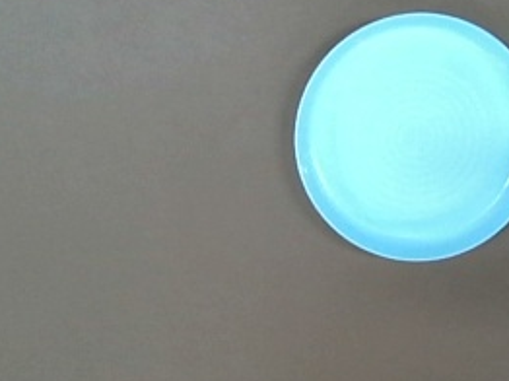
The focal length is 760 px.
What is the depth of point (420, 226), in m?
0.59
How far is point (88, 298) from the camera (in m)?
0.60
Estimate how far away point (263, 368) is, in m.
0.61
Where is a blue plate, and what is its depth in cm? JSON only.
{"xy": [420, 115], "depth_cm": 57.6}
